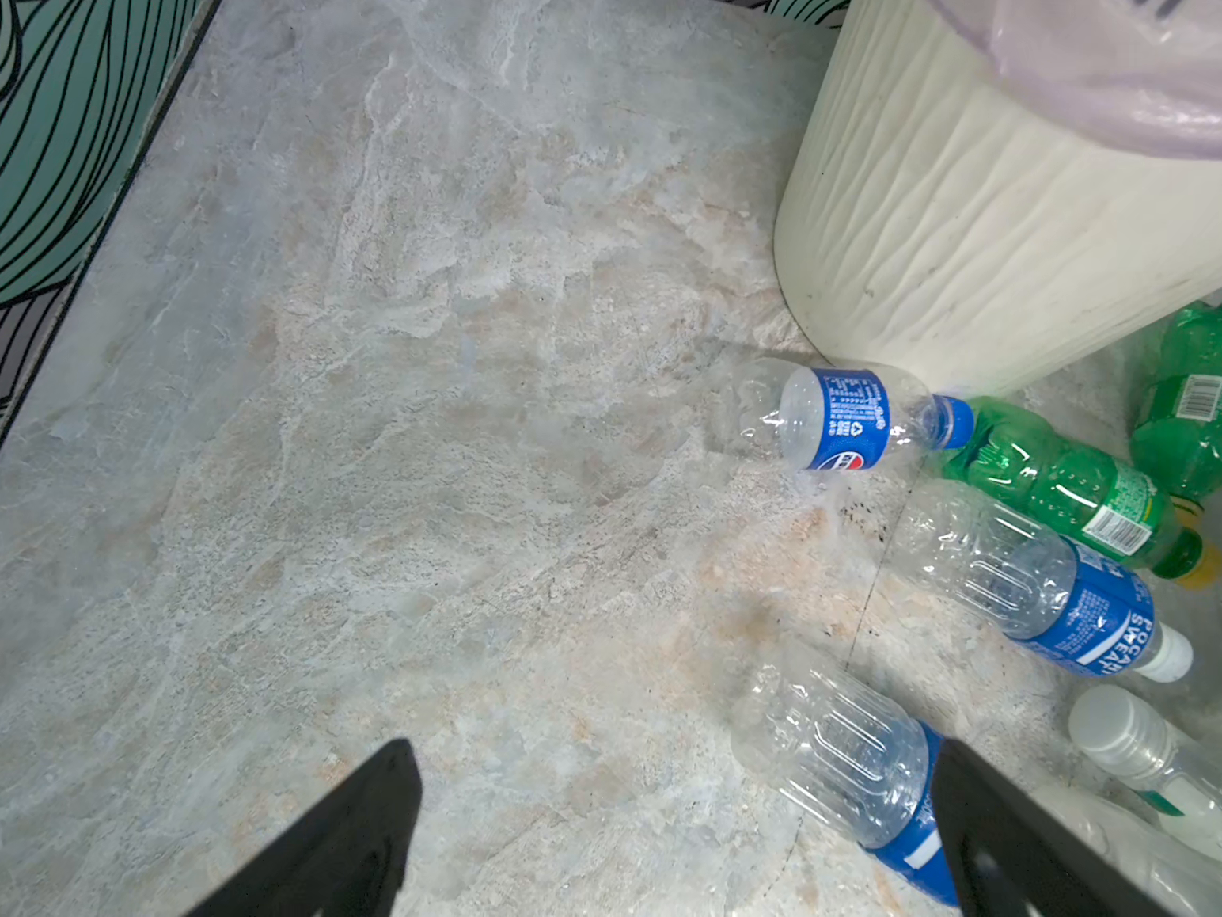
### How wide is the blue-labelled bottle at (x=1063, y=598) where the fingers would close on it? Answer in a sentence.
The true width of the blue-labelled bottle at (x=1063, y=598) is 58 millimetres.

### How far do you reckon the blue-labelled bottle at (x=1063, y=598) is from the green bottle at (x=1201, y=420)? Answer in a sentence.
The straight-line distance between the blue-labelled bottle at (x=1063, y=598) and the green bottle at (x=1201, y=420) is 175 millimetres.

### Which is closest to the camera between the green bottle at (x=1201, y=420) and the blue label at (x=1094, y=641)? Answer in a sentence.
Of the green bottle at (x=1201, y=420) and the blue label at (x=1094, y=641), the shallower in depth is the blue label.

